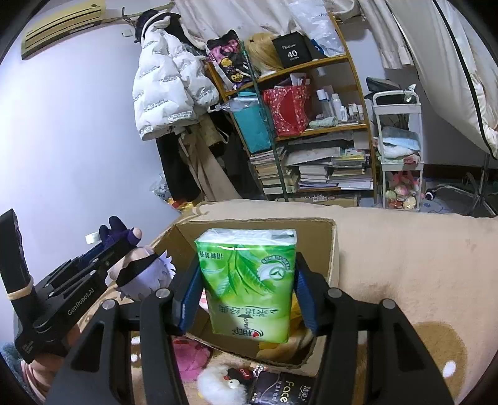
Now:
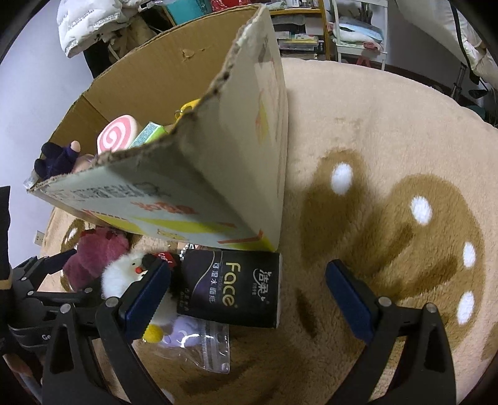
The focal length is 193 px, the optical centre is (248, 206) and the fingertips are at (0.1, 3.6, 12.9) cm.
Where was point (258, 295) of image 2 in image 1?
[301, 398]
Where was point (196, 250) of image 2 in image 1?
[267, 372]
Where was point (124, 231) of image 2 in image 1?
[209, 346]
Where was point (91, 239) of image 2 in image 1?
[185, 347]
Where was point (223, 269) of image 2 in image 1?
[283, 384]
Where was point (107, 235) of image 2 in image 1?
[196, 346]
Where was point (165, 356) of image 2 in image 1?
out of view
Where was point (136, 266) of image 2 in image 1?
[224, 375]
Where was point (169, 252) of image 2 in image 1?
[246, 368]
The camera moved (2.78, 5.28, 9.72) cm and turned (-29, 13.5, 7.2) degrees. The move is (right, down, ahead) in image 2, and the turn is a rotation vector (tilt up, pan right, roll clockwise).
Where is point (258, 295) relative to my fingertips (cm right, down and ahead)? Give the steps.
Match in image 1: (301, 398)
Lens distortion: too large to triangulate
Estimated depth: about 9.9 cm
Right of the camera: about 0.6 cm
Down from the camera: about 4.9 cm
From the fingertips = (right, down, depth) - fingertips = (0.6, 4.9, 9.9) - (0.1, 3.6, 12.9) = (0.5, 1.3, -3.0) cm
Between the fingers? maybe
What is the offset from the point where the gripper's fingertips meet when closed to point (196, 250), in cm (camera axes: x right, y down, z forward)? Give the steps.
Match in image 1: (267, 372)
Lens distortion: too large to triangulate
Estimated depth: about 12.1 cm
Right of the camera = (x - centre x) * depth / focal length = (196 - 248) * 12.1 / 193 = -3.3 cm
Down from the camera = (y - centre y) * depth / focal length = (250 - 206) * 12.1 / 193 = 2.8 cm
From the fingertips = (right, down, depth) - fingertips = (-3.3, 2.8, 12.1) - (0.1, 3.6, 12.9) = (-3.4, -0.8, -0.8) cm
Between the fingers? maybe
